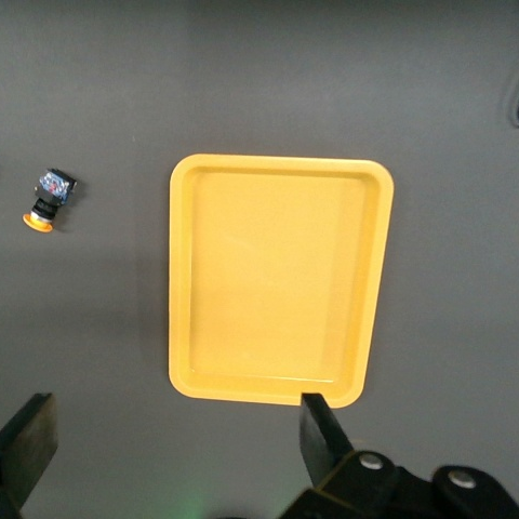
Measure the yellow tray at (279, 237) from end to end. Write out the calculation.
Actual size ≈ 33.3 cm
Endpoints: (274, 403), (283, 158)
Size in pixels = √((283 − 274)² + (403 − 158)²) = 245 px
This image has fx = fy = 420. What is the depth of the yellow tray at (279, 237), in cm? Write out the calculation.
Distance from the camera = focal length × actual size ÷ size in pixels = 420 × 33.3 ÷ 245 = 57.1 cm
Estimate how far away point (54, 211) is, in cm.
54.7
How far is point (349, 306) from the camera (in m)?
0.558
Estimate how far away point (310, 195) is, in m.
0.524
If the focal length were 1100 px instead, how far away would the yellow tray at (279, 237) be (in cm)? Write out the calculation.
Distance from the camera = focal length × actual size ÷ size in pixels = 1100 × 33.3 ÷ 245 = 149.5 cm
